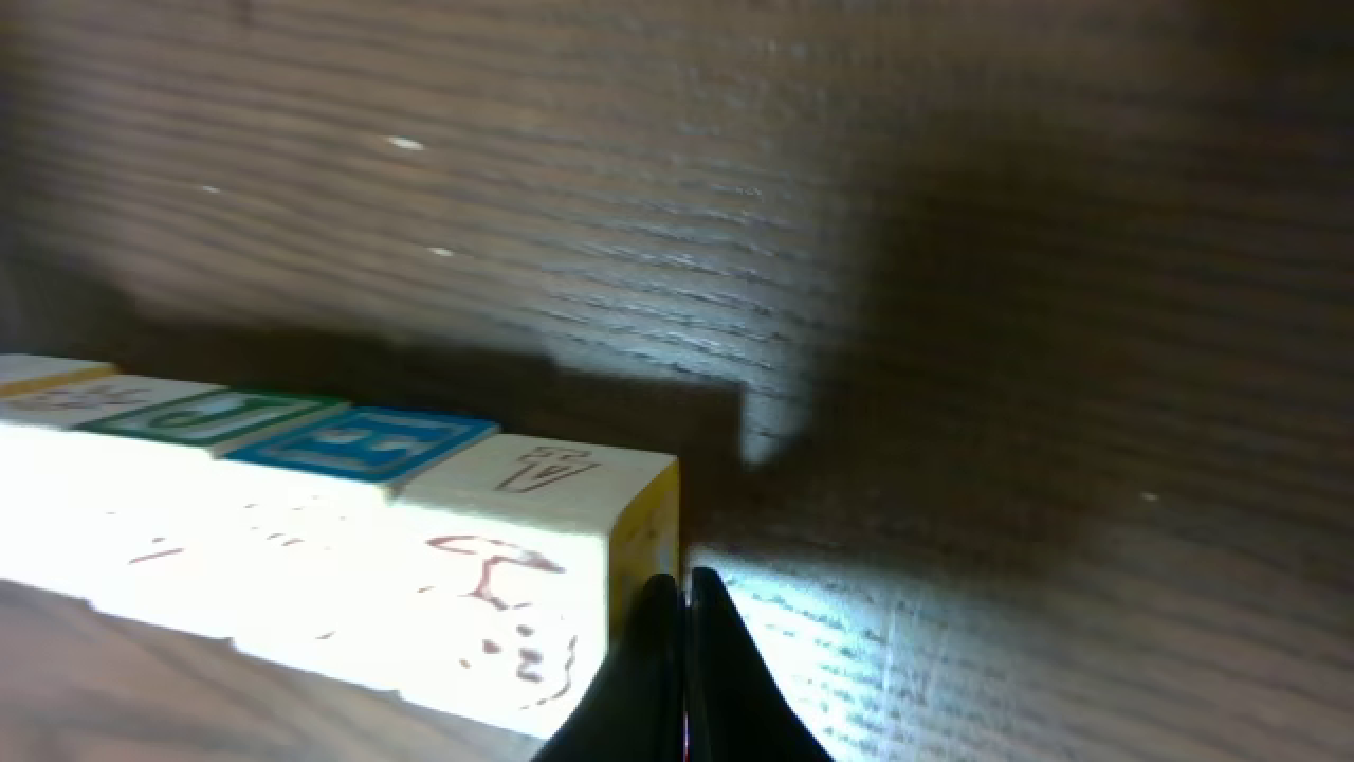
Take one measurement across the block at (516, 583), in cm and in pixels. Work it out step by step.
Actual size ≈ 3.1 cm
Endpoints: (387, 567), (631, 599)
Size in the image = sqrt((631 - 387)^2 + (599 - 567)^2) = 246 px
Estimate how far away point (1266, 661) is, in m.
0.085
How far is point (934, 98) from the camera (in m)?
0.084
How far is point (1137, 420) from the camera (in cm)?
8.4
